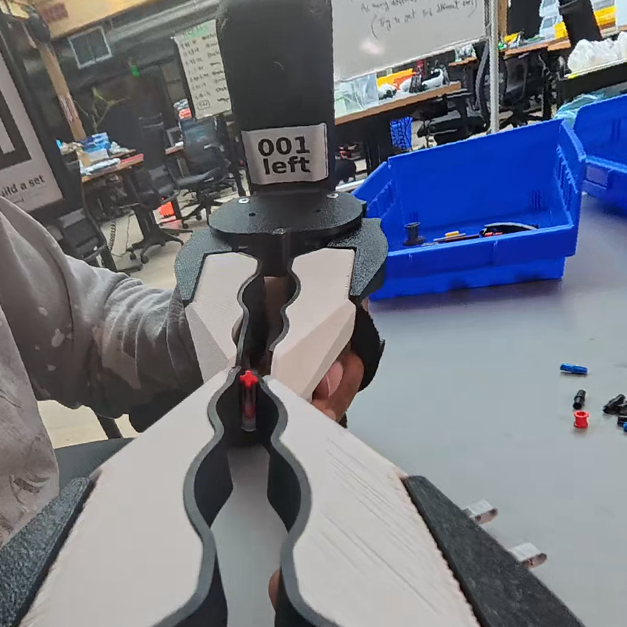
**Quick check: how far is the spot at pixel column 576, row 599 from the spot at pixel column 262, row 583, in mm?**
Approximately 140 mm.

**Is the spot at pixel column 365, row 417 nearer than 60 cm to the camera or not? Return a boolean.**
True

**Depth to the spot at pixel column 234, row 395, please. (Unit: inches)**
Approximately 4.8 in.

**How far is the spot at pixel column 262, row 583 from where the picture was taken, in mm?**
Approximately 240 mm.

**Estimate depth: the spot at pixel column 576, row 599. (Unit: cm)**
Approximately 20.7 cm.

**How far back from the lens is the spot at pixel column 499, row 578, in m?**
Approximately 0.072 m.

